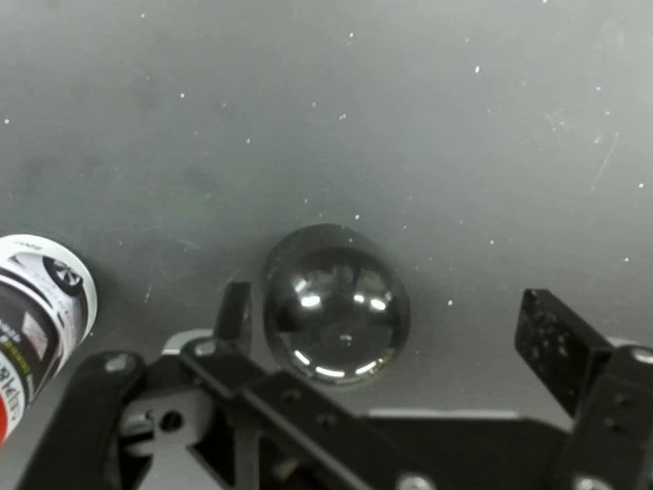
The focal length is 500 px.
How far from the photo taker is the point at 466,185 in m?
0.208

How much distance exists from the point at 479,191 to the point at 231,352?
13.7cm

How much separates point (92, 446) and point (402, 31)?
171 millimetres

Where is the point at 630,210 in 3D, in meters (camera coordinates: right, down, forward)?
(0.128, -0.015, 0.220)

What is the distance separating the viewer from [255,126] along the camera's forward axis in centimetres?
19.1

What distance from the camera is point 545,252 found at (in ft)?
0.723

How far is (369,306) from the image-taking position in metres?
0.167

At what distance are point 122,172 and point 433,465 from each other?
6.24 inches

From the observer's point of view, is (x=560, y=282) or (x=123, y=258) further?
(x=560, y=282)

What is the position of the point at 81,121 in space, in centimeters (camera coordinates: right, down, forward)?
(-9.2, -4.6, 18.2)

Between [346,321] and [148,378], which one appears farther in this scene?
[346,321]

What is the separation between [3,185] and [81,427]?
0.139 meters

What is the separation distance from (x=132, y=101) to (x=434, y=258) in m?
0.136

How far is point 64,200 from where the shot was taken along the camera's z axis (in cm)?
18.8

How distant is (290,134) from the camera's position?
0.193 meters

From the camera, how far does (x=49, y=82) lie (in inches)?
6.97

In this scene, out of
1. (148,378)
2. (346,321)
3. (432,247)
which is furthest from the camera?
(432,247)

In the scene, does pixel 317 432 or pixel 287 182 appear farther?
pixel 287 182

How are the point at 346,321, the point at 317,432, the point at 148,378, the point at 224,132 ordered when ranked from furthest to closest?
the point at 224,132 > the point at 346,321 > the point at 148,378 > the point at 317,432

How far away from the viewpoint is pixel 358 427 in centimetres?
8.3

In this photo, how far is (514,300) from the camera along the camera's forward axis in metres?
0.224

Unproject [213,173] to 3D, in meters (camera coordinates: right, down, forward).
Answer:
(-0.044, -0.028, 0.193)

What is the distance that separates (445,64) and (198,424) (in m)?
0.156
